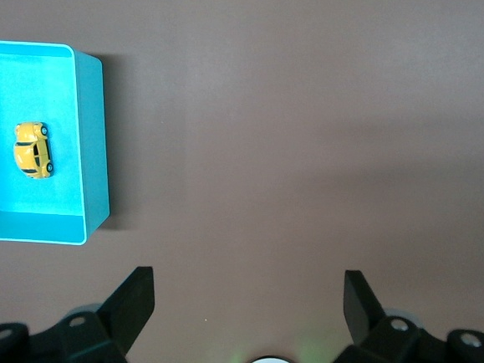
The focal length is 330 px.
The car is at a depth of 57 centimeters.
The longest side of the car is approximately 10 centimeters.
